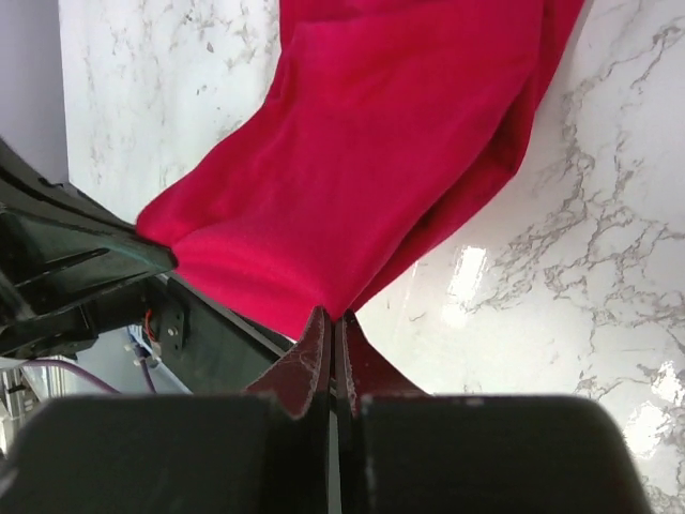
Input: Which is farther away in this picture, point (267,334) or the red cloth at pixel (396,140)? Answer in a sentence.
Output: Of point (267,334) and the red cloth at pixel (396,140), the camera is farther from point (267,334).
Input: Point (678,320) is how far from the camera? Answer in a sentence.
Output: From where the picture was taken, point (678,320) is about 7.2 in away.
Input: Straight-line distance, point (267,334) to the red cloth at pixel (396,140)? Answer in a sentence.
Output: The segment joining point (267,334) and the red cloth at pixel (396,140) has a length of 8.9 in.
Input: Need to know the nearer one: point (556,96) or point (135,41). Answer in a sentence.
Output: Comparing point (556,96) and point (135,41), the smaller distance from the camera belongs to point (556,96).
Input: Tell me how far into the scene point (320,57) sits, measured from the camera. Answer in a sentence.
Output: From the viewpoint of this photo, point (320,57) is 10.2 in away.
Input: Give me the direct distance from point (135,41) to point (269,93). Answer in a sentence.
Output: In the real scene, point (135,41) and point (269,93) are separated by 9.7 in, point to point.
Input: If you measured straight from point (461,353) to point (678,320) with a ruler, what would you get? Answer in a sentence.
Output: In the real scene, point (461,353) and point (678,320) are separated by 4.3 in, point to point.
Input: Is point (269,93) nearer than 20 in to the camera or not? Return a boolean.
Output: True
